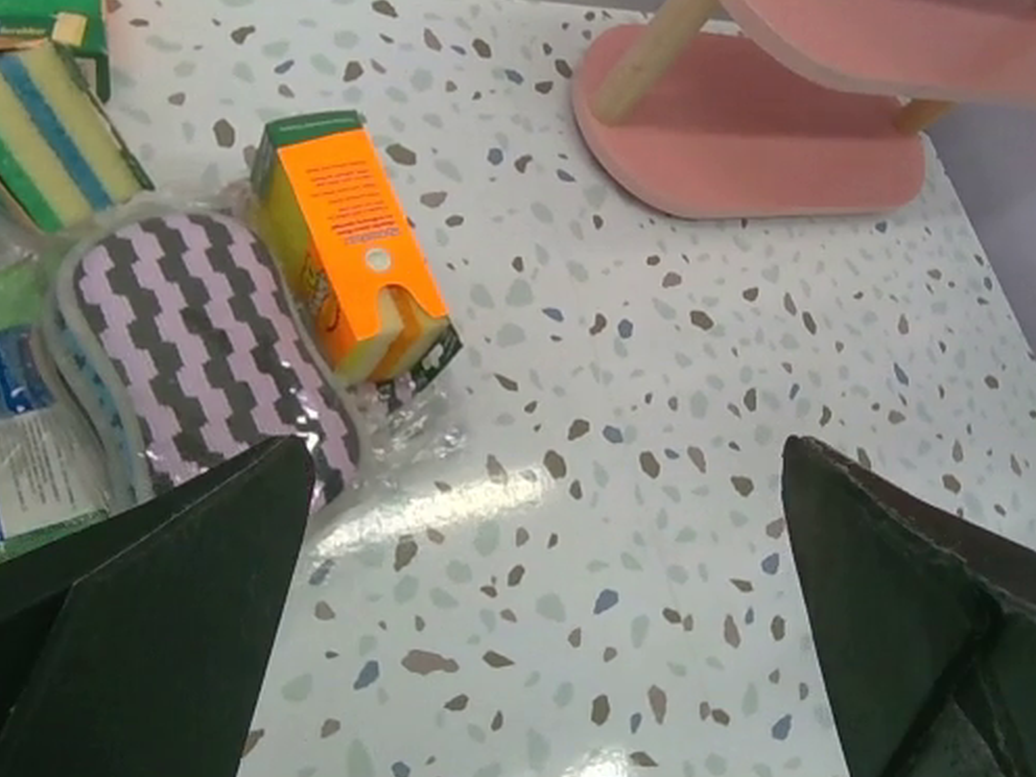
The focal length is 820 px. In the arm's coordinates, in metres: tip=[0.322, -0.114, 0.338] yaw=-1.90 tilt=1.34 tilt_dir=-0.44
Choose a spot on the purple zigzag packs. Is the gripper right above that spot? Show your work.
Purple zigzag packs: at (189, 339)
Going straight down, the gripper lands at: (273, 624)
Error right in the image ≈ -0.066 m
Error up in the image ≈ 0.096 m
Image right, in the arm's axes = (cos(yaw), sin(yaw)) = (cos(-1.90), sin(-1.90)) = (-0.323, -0.946)
Image up, in the arm's axes = (-sin(yaw), cos(yaw)) = (0.946, -0.323)
Move = error right * image right + error up * image up = -0.066 * (-0.323, -0.946) + 0.096 * (0.946, -0.323) = (0.112, 0.031) m
Target = tip + move = (0.322, -0.114) + (0.112, 0.031) = (0.434, -0.083) m
Length of the move = sqrt(0.112^2 + 0.031^2) = 0.116 m
Lined up (within 0.02 m)? 0.116 >= 0.02, so no
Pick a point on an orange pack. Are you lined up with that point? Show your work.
Orange pack: at (349, 249)
Going straight down, the gripper lands at: (273, 624)
Error right in the image ≈ -0.010 m, ignoring height (the point only appears right of the landing spot because of the viewpoint)
Error up in the image ≈ 0.148 m
Image right, in the arm's axes = (cos(yaw), sin(yaw)) = (cos(-1.90), sin(-1.90)) = (-0.323, -0.946)
Image up, in the arm's axes = (-sin(yaw), cos(yaw)) = (0.946, -0.323)
Move = error right * image right + error up * image up = -0.010 * (-0.323, -0.946) + 0.148 * (0.946, -0.323) = (0.143, -0.038) m
Target = tip + move = (0.322, -0.114) + (0.143, -0.038) = (0.465, -0.152) m
Length of the move = sqrt(0.143^2 + (-0.038)^2) = 0.148 m
Lined up (within 0.02 m)? 0.148 >= 0.02, so no
